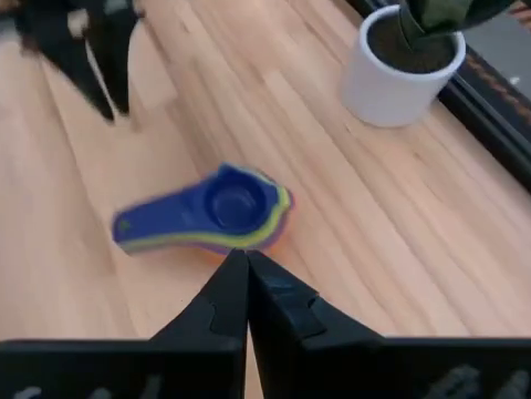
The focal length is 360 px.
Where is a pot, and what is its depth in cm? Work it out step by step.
Position in the image: (388, 94)
Endpoints: (352, 51), (440, 89)
Apparent size = sqrt((440 - 352)**2 + (89 - 51)**2) = 96 px
Real size ~ 9.0 cm
Distance = focal length * real size / apparent size = 360 * 9.0 / 96 = 33.8 cm
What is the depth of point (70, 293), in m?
0.329
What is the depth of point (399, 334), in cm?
30.2
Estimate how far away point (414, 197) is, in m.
0.351
